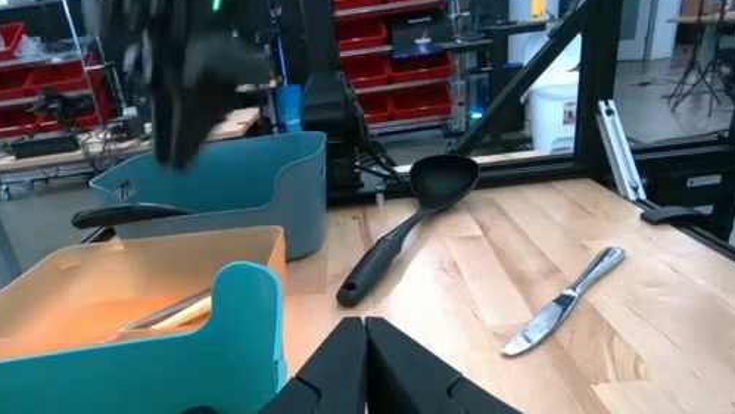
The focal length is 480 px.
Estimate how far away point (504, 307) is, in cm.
42.1
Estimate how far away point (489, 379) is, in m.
0.34
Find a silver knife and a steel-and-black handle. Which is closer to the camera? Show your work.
Silver knife: at (554, 313), depth ≈ 39.7 cm
Steel-and-black handle: at (128, 212), depth ≈ 51.9 cm
Compare the depths: 39.7 < 51.9
Closer to the camera: silver knife
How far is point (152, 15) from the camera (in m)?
0.35
